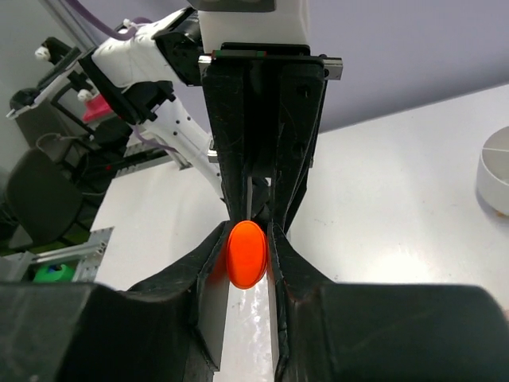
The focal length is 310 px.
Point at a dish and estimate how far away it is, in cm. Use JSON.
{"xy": [495, 181], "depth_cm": 47.0}
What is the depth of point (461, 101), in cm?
69.8
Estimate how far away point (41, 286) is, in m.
0.03
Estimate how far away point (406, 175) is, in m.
0.63
